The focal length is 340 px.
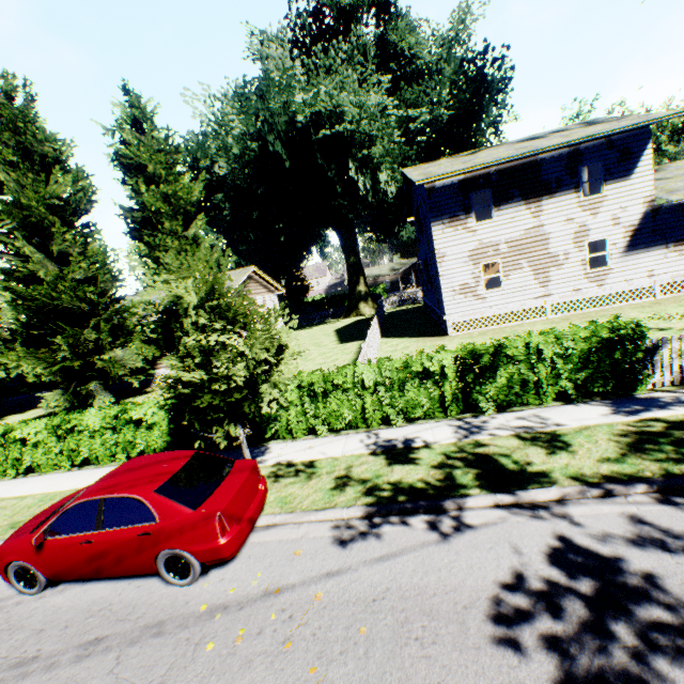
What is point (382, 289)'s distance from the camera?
56344mm

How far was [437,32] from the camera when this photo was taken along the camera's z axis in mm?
34812

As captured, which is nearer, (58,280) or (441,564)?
(441,564)

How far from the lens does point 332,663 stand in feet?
12.8

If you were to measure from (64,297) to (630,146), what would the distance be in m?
28.4

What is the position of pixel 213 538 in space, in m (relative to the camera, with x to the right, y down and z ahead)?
(-1.99, 3.03, 5.28)

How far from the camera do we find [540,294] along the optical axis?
17734 mm

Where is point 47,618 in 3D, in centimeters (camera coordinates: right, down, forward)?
(-467, 439, 543)

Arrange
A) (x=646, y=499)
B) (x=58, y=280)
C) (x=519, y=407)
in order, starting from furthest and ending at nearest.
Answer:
(x=58, y=280), (x=519, y=407), (x=646, y=499)

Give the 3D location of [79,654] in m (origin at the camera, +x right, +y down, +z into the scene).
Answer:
(-3.59, 4.27, 4.68)

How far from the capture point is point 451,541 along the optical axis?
5227mm

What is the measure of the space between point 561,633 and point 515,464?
10.2 ft

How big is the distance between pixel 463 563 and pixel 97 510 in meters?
5.82

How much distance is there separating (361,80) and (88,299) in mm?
28923

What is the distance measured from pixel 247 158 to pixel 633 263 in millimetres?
28542

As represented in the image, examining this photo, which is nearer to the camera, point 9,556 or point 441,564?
point 441,564

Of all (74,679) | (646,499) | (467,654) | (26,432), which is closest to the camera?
(467,654)

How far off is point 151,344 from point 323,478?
4.54 meters

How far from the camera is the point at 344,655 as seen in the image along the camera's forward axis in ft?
12.9

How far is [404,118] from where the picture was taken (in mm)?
32125

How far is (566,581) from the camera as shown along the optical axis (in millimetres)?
4234

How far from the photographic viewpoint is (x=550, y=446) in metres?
6.86

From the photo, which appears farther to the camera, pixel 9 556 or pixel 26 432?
pixel 26 432
